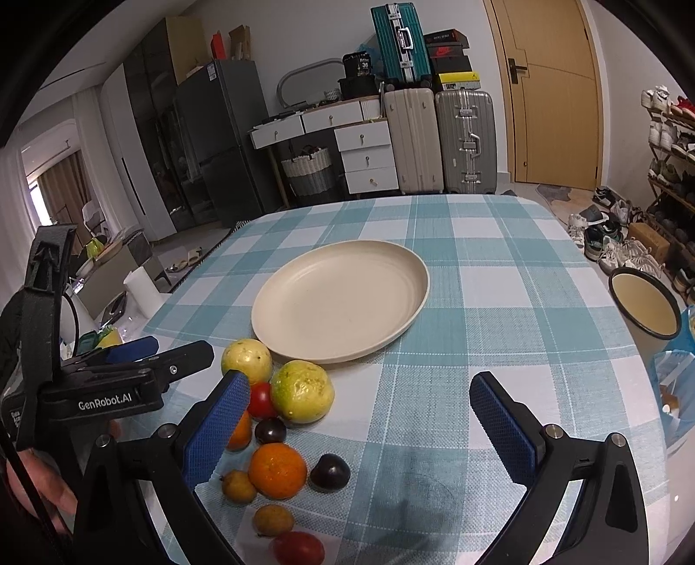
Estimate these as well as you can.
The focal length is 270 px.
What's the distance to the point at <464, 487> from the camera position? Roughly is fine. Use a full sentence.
Looking through the camera, the point at <464, 487> is about 14 centimetres away.

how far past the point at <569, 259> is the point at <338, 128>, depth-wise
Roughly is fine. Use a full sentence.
Measured from the camera, the point at <338, 128> sits behind the point at <569, 259> by 139 centimetres.

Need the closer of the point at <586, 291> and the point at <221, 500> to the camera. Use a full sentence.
Comparing the point at <586, 291> with the point at <221, 500>, the nearer to the camera is the point at <221, 500>.

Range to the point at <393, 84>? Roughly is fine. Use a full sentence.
The distance from the camera to the point at <393, 84> is 144 centimetres.

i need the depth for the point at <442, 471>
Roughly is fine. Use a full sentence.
The camera sees the point at <442, 471> at a depth of 15 centimetres.

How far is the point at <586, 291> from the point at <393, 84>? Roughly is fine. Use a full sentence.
The estimated distance from the point at <393, 84> to the point at <586, 291> is 196 centimetres.

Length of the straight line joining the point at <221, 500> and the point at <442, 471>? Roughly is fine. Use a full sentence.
Going straight from the point at <221, 500> to the point at <442, 471> covers 18 centimetres.

